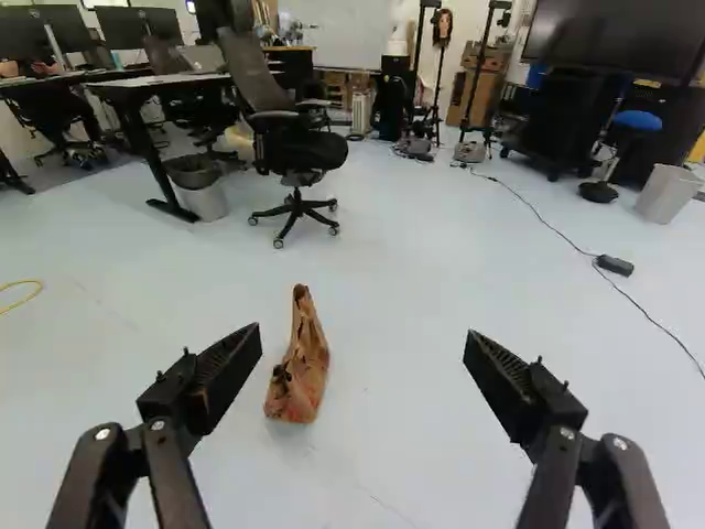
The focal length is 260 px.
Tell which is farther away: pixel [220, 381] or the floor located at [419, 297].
It would be the floor located at [419, 297].
